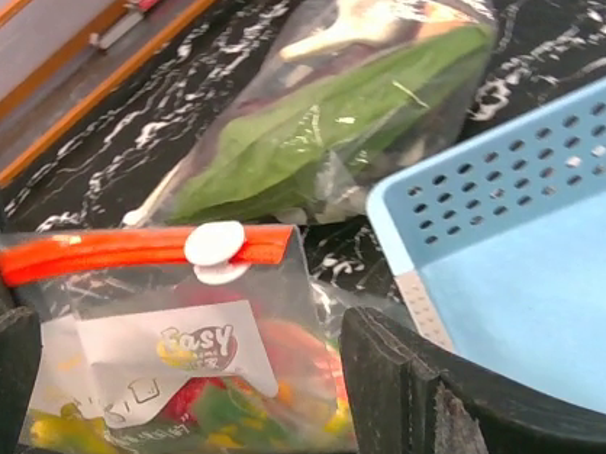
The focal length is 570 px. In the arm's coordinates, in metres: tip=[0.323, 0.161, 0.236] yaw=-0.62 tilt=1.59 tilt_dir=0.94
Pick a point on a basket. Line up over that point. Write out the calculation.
Basket: pixel (531, 240)
Where the gripper would land: (252, 382)
Error right in the picture ≈ 0.122 m
Error up in the picture ≈ 0.149 m
Picture right, in the arm's axes = (cos(yaw), sin(yaw)) = (cos(-0.62), sin(-0.62)) = (0.814, -0.581)
Picture up, in the arm's axes = (-sin(yaw), cos(yaw)) = (0.581, 0.814)
Move = error right · picture right + error up · picture up = 0.122 · (0.814, -0.581) + 0.149 · (0.581, 0.814) = (0.186, 0.050) m
Target = tip + move = (0.323, 0.161) + (0.186, 0.050) = (0.509, 0.211) m
Distance to move = √(0.186² + 0.050²) = 0.193 m
Already lined up (within 0.02 m)? 0.193 ≥ 0.02, so no
